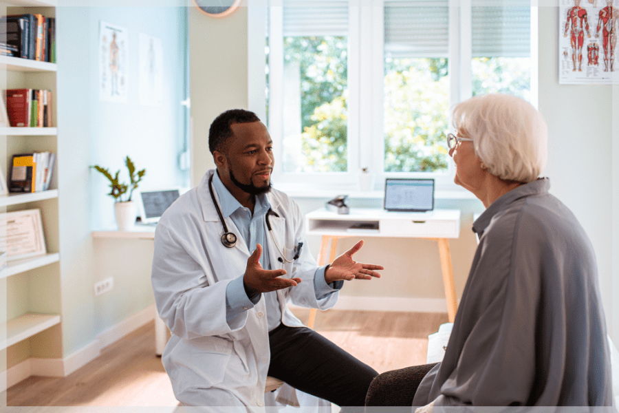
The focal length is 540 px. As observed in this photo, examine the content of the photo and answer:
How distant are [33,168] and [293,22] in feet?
7.55

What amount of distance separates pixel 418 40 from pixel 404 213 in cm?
140

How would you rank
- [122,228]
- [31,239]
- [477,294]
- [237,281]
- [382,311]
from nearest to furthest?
[477,294]
[237,281]
[31,239]
[122,228]
[382,311]

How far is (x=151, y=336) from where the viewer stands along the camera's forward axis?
10.9ft

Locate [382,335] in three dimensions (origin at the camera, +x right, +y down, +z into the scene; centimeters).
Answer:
(45, 80, 336)

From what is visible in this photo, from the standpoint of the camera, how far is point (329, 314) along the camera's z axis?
12.6 ft

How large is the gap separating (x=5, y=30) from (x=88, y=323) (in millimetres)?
1532

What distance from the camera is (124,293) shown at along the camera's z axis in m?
3.38

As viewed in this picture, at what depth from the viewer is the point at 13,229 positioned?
8.29 feet

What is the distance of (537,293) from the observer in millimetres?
944

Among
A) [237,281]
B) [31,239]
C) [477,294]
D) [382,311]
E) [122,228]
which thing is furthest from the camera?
[382,311]

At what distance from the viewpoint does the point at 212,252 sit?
156 centimetres

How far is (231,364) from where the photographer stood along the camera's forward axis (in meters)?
1.50

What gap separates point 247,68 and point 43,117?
4.78 ft

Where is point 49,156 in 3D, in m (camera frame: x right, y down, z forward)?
(-1.26, -0.24, 2.64)

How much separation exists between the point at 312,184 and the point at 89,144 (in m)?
1.75

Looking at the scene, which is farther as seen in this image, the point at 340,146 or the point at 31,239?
the point at 340,146

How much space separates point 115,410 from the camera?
2359mm

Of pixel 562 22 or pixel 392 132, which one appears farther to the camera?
pixel 392 132

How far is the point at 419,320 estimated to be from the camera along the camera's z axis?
369 centimetres

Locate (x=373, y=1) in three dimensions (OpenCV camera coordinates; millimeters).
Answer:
(465, -1497, 3975)

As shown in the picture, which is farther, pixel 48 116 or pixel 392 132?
pixel 392 132

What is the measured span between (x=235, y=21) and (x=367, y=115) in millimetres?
1172
